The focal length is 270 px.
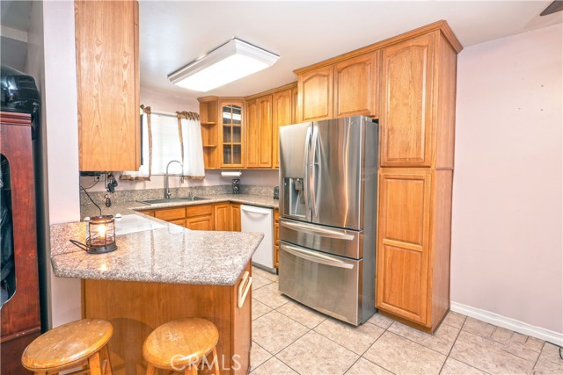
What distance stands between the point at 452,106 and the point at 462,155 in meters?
0.44

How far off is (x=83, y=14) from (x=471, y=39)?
9.08 ft

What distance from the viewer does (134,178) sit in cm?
350

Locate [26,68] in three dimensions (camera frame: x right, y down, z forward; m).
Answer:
(-2.31, -1.08, 2.42)

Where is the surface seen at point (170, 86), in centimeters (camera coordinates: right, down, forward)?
(-146, -133, 352)

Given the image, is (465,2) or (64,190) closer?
(64,190)

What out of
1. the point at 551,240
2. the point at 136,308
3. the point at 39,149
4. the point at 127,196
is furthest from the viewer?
the point at 127,196

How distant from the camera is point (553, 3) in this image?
1723 mm

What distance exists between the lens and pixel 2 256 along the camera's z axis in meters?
1.34

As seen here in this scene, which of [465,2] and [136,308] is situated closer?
[136,308]

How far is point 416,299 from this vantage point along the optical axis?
2.16 m

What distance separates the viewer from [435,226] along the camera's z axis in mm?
2084

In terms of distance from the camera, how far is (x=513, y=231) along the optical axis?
7.25 ft

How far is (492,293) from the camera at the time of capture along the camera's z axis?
7.59ft

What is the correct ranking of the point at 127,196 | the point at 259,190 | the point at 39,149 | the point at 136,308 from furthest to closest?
the point at 259,190
the point at 127,196
the point at 39,149
the point at 136,308

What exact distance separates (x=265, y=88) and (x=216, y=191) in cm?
183

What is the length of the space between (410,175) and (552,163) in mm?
1032

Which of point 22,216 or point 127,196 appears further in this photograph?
point 127,196

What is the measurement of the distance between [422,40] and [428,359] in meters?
2.34

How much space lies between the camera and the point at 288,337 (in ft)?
7.00

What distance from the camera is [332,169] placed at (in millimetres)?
2311

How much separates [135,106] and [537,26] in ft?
9.59

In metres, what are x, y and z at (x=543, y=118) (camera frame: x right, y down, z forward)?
(2.01, -0.53, 2.06)
